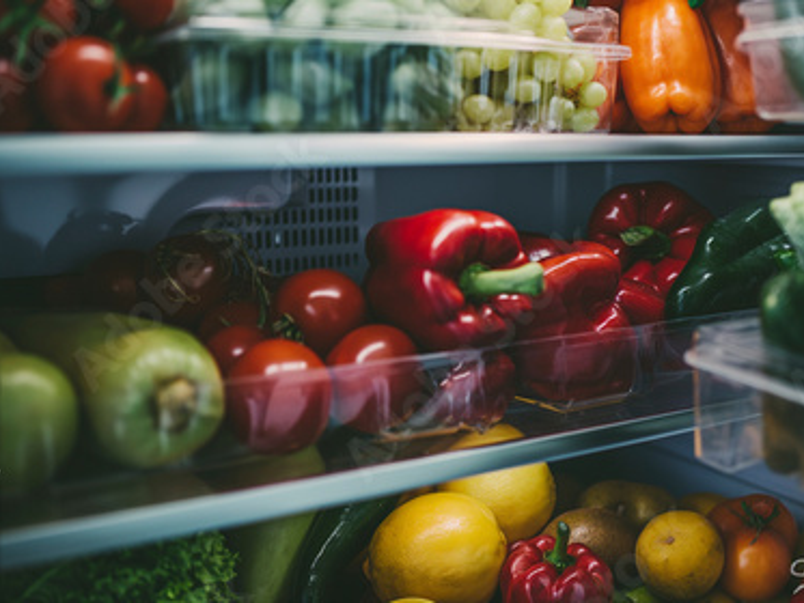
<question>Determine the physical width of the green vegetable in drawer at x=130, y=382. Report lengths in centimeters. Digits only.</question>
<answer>6.8</answer>
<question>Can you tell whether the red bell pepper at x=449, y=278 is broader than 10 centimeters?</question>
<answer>No.</answer>
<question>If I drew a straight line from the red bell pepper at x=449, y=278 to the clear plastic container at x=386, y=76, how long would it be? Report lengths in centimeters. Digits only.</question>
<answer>13.5</answer>
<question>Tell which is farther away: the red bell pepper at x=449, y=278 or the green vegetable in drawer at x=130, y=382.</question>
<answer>red bell pepper</answer>
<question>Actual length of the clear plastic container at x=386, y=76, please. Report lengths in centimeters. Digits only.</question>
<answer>23.2</answer>
